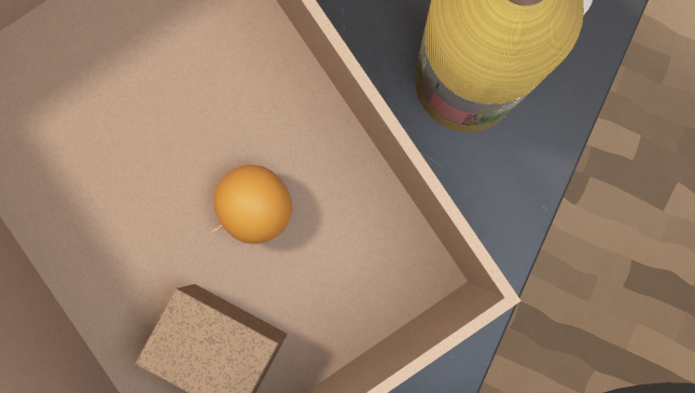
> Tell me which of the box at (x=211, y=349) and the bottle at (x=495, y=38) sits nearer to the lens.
The bottle.
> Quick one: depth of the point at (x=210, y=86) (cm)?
76 cm.
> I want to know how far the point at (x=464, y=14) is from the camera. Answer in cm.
50 cm.
